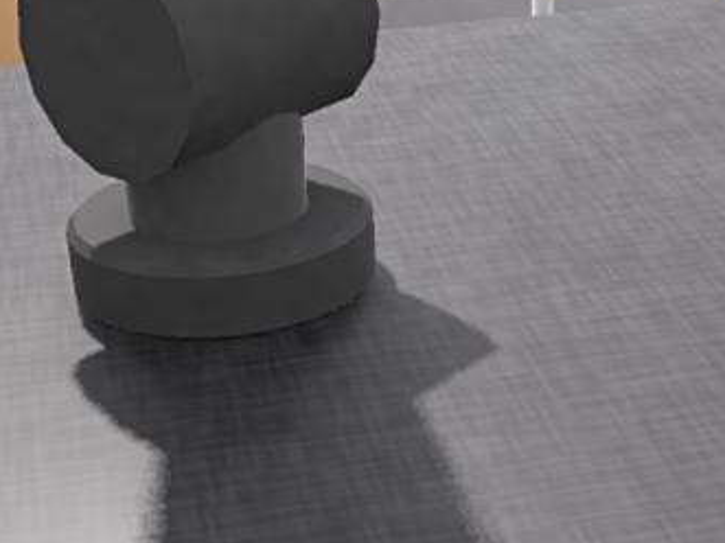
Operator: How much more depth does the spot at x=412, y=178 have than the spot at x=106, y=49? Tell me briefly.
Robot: The spot at x=412, y=178 sits 19.3 cm further back.
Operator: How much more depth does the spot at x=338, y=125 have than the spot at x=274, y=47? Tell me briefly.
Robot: The spot at x=338, y=125 sits 26.9 cm further back.
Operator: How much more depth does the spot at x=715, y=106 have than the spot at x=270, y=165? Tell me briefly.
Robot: The spot at x=715, y=106 sits 23.4 cm further back.
